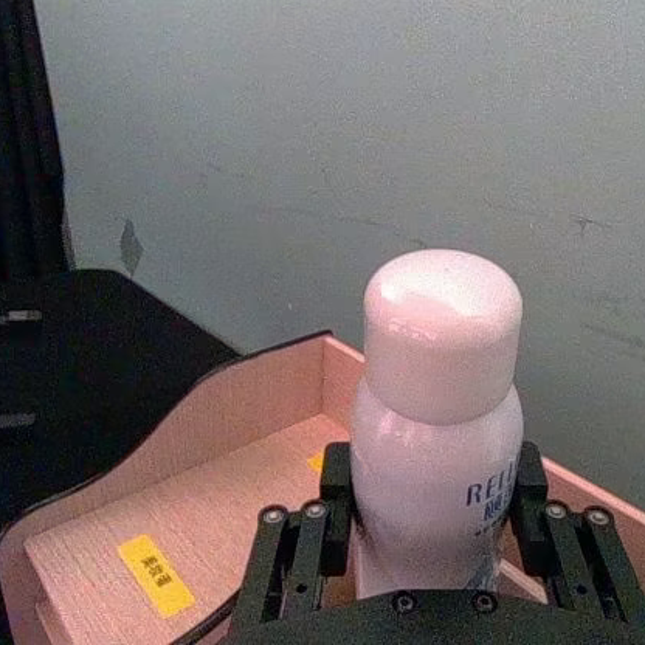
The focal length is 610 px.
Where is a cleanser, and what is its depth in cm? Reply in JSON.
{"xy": [436, 414], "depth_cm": 12.3}
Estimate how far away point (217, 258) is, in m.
0.636
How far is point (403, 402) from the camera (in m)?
0.124
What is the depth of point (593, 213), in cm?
33.5
